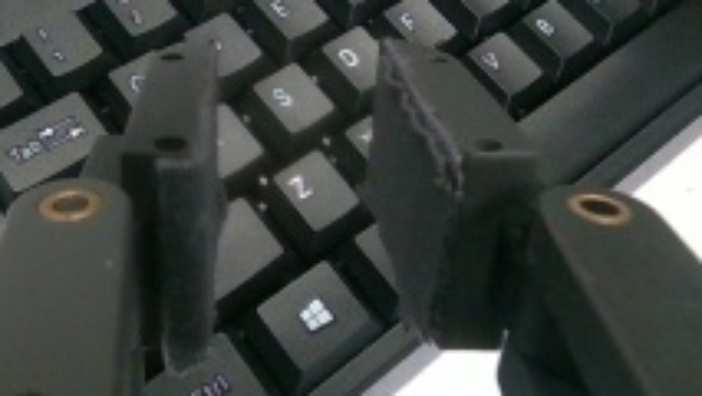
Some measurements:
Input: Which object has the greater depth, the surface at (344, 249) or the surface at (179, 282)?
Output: surface at (344, 249)
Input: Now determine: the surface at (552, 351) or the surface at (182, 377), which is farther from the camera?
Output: surface at (182, 377)
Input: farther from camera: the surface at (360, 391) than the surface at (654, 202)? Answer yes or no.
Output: No.
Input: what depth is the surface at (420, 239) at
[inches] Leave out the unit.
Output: 3.6
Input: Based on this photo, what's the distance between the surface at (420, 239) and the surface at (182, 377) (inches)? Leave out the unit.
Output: 2.1
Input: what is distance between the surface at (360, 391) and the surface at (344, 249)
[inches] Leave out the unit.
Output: 1.0
